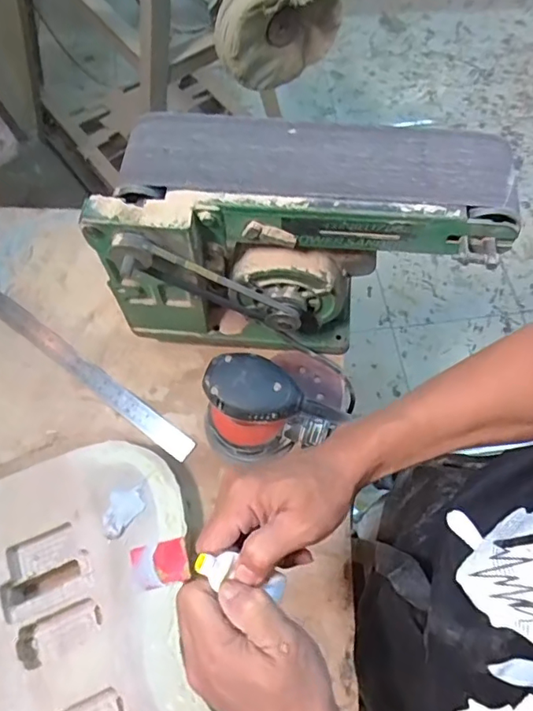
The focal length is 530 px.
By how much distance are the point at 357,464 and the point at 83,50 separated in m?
1.771

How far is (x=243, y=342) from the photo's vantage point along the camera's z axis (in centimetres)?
73.3

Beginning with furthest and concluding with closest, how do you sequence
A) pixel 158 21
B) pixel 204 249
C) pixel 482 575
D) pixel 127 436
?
pixel 158 21 > pixel 127 436 > pixel 204 249 > pixel 482 575

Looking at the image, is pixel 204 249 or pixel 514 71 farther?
pixel 514 71

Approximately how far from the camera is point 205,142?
1.781ft

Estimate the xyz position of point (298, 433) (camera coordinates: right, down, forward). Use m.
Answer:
(0.040, 0.095, 0.651)

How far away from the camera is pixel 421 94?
6.397 feet

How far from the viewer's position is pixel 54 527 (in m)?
0.607

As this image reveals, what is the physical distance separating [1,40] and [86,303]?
121.6 cm

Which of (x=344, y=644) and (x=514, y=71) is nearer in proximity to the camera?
(x=344, y=644)

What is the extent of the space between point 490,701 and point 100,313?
63.3 cm

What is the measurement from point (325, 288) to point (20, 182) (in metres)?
1.485

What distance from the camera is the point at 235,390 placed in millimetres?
566

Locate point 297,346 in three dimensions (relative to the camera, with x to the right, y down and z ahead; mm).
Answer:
(42, -13, 716)

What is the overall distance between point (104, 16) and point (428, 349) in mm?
1156

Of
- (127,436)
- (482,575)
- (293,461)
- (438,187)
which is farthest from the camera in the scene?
(127,436)

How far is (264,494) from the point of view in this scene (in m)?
0.360

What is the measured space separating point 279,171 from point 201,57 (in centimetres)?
65.6

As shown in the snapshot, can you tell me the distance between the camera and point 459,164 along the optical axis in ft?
1.722

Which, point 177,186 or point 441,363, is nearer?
point 177,186

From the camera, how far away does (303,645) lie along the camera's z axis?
33.4 cm

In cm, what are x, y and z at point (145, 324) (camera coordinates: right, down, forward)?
(-16.2, -4.2, 71.8)

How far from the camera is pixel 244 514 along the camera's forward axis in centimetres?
36.0
